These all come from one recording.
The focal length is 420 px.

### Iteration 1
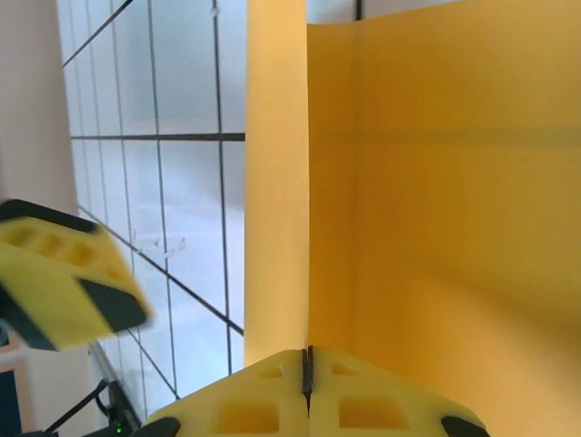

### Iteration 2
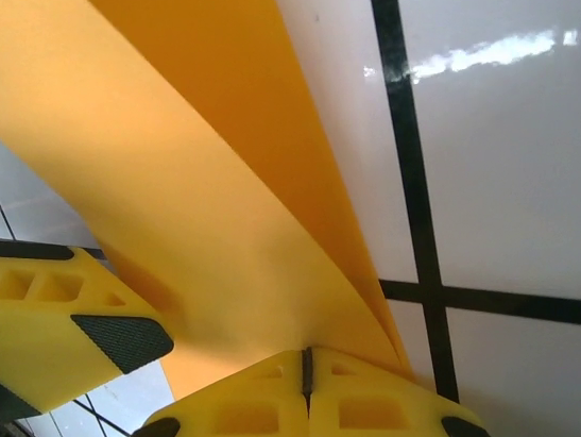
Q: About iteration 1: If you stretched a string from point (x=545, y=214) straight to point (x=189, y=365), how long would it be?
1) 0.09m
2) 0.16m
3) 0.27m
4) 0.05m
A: 3
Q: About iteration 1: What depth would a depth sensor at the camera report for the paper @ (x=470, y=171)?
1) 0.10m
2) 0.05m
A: 1
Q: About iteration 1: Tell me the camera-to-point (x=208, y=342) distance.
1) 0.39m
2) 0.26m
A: 2
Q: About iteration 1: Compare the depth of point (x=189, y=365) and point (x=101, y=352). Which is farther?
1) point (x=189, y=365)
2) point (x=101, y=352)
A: 2
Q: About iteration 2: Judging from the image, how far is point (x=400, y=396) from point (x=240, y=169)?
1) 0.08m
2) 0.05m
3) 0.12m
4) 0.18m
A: 2
